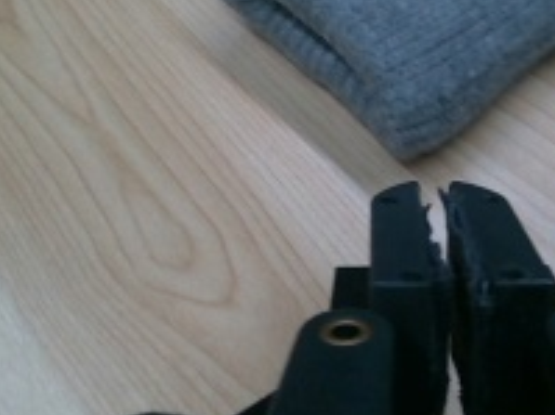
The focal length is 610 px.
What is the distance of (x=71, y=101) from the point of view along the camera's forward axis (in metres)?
0.177

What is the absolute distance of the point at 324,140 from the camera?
15.7 centimetres

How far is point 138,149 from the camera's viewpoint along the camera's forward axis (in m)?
0.165

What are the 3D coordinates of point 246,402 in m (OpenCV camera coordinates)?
(-0.006, 0.040, 0.127)

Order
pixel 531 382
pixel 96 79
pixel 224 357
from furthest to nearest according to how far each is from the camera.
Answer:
pixel 96 79, pixel 224 357, pixel 531 382

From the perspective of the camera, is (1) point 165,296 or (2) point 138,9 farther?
(2) point 138,9

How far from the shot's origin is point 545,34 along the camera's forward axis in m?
0.144

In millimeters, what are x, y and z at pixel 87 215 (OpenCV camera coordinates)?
(-45, 2, 157)

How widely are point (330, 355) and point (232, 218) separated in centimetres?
8.8

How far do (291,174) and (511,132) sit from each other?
0.189 ft

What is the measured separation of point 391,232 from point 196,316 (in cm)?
6.8

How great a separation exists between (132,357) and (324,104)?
0.256 ft

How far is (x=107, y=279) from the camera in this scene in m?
0.147

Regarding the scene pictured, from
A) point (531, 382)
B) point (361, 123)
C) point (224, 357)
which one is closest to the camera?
point (531, 382)

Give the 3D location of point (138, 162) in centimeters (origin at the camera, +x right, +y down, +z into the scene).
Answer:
(-3.5, -1.2, 16.3)

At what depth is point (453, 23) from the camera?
14.1cm

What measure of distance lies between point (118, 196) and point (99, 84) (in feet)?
0.127

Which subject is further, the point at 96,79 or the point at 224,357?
the point at 96,79

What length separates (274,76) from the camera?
0.170 metres

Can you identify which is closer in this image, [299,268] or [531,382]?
[531,382]

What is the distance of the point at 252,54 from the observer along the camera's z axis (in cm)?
17.6

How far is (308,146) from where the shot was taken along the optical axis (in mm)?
157

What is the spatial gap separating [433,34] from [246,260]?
0.070 meters
